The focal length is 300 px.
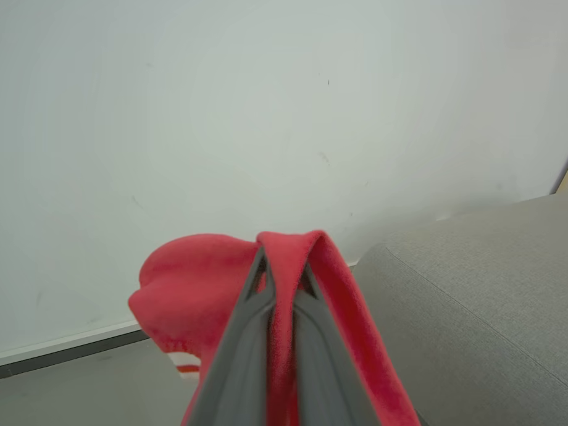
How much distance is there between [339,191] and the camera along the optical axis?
2.702ft

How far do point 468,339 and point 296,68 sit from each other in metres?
0.572

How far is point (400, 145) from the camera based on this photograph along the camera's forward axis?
2.791ft

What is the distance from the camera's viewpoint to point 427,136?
884 mm

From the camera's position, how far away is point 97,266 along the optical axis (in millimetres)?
595

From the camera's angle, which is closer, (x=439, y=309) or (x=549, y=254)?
(x=439, y=309)

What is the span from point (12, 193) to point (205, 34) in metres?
0.419

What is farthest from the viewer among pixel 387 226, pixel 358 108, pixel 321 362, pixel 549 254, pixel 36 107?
pixel 387 226

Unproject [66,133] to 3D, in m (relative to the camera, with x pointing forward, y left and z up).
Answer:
(0.477, 0.355, 0.130)

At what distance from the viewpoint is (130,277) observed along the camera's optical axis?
2.098 ft

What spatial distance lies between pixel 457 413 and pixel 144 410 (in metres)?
0.578

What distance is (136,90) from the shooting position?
0.500 metres

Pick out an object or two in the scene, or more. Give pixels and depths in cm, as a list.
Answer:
- grey seat (494, 302): 46.5 cm

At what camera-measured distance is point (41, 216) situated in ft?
1.667

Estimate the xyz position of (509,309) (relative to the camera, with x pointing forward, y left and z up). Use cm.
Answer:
(45.3, -34.4, -14.7)

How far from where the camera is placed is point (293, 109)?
0.654m

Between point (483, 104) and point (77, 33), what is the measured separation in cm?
104.1

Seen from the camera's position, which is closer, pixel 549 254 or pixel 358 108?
pixel 549 254
